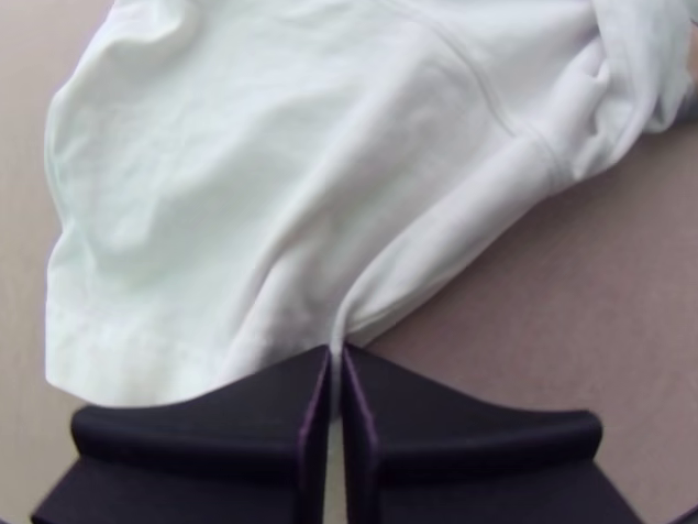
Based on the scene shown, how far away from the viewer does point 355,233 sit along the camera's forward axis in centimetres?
10.8

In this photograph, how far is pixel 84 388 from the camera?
10.7 cm

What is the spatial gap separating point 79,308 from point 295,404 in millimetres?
105

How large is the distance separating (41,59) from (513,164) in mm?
243

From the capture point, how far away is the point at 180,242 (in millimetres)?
112

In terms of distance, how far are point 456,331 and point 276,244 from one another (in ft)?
0.204

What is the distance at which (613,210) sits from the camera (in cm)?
11.0

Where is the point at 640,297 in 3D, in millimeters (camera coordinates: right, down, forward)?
(107, 13, 108)

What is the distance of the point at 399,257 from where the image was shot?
10.5cm

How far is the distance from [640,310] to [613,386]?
2.9 cm

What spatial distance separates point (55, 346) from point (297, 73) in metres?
0.132

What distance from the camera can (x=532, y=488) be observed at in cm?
3.8

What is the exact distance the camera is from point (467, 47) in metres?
0.099

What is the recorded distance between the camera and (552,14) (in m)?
0.095

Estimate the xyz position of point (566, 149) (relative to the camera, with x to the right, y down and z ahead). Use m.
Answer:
(0.065, -0.033, 0.095)

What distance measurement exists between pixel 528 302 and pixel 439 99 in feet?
0.228

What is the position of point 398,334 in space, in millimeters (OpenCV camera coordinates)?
(16, 23, 119)

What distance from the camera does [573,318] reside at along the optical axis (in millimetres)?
112
